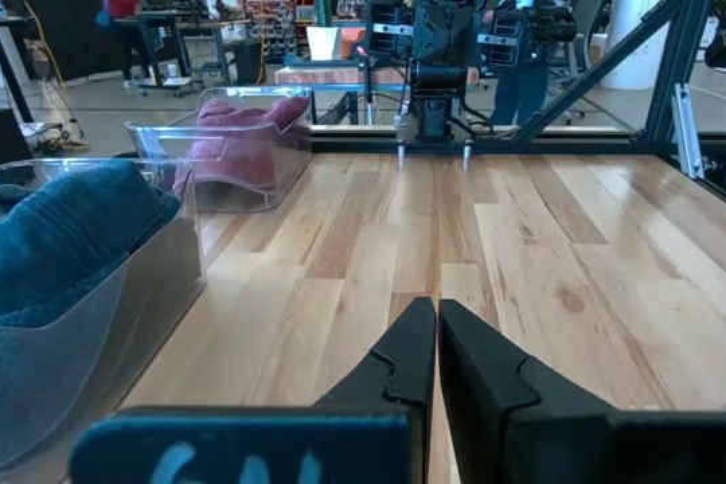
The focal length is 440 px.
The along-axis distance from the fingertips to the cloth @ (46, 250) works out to 125mm.
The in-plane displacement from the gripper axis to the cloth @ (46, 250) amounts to 207mm left and 28mm down.
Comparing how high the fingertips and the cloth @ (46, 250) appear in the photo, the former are lower.
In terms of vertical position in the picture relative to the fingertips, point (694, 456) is further down.
